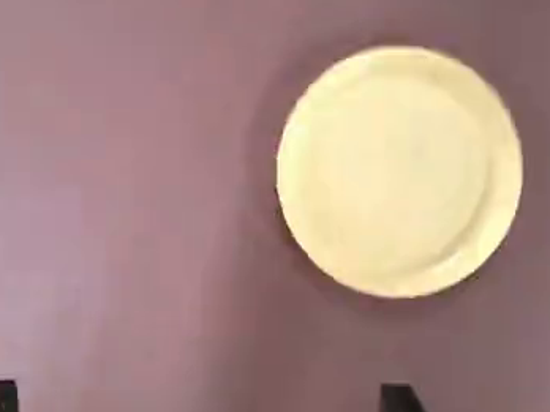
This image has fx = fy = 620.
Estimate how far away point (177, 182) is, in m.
0.47
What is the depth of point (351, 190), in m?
0.47
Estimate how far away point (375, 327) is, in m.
0.48
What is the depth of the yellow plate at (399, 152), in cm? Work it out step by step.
Actual span ≈ 18.7 cm
Edge pixels: (399, 48), (399, 295)
Span in pixels = 295 - 48 = 247 px
Distance from the camera = focal length * actual span / span in pixels = 620 * 18.7 / 247 = 46.9 cm
